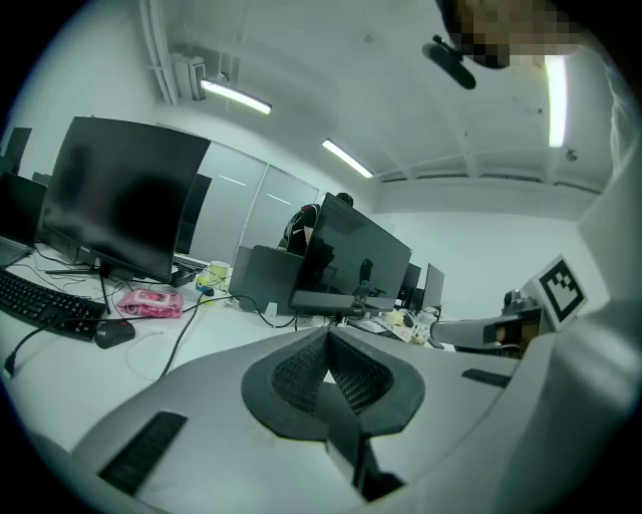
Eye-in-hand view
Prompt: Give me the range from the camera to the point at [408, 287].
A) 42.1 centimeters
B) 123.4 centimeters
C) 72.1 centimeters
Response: B) 123.4 centimeters

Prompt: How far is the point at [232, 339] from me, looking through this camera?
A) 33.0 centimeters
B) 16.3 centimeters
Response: A) 33.0 centimeters

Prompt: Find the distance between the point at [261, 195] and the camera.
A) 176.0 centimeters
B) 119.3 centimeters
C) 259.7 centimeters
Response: C) 259.7 centimeters

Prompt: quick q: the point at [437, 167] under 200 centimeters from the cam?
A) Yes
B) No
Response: B) No

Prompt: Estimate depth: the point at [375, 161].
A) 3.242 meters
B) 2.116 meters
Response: A) 3.242 meters

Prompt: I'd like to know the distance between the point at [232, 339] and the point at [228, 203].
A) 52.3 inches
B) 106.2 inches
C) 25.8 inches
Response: B) 106.2 inches

